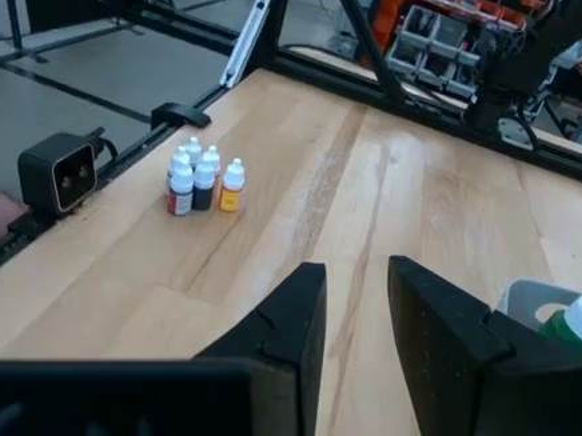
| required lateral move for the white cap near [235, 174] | Left |
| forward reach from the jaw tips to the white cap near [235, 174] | 26 centimetres |
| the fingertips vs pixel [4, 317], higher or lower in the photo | Higher |
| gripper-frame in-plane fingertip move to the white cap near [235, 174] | 8 centimetres to the left and 5 centimetres down |
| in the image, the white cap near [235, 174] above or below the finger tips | Above |
